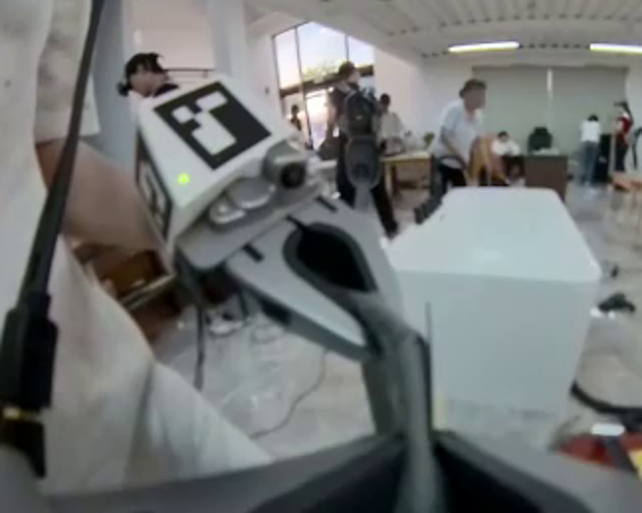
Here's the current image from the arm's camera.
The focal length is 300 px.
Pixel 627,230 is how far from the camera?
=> approximately 2048 mm
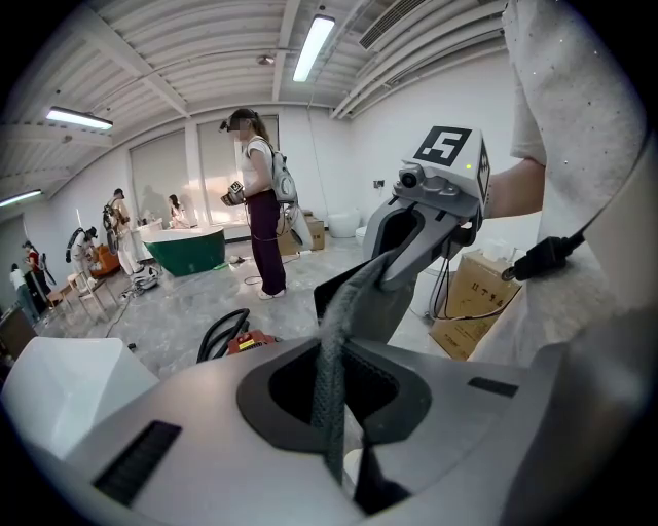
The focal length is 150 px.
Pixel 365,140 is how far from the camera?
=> approximately 2529 mm
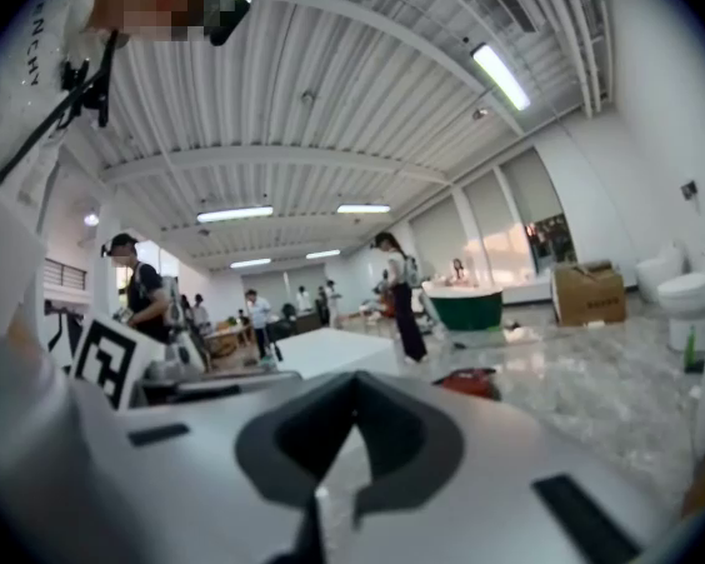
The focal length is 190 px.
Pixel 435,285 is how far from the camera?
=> approximately 4187 mm
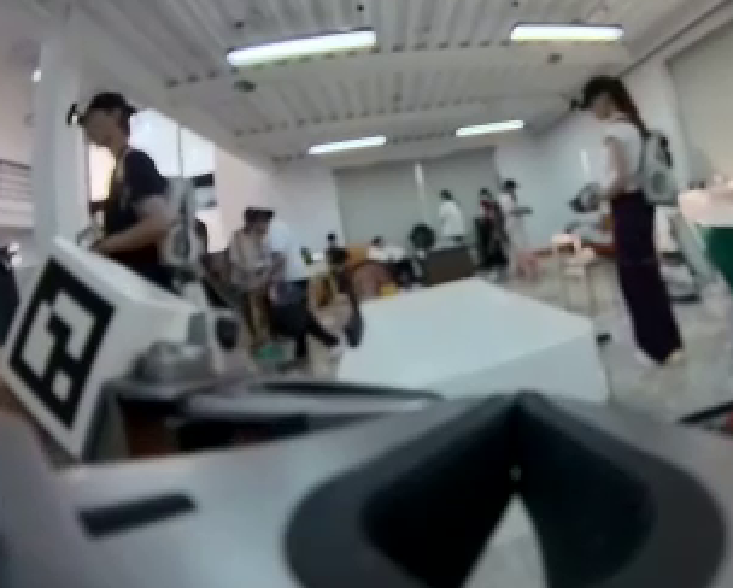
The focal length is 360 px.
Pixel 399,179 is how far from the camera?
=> approximately 5359 mm
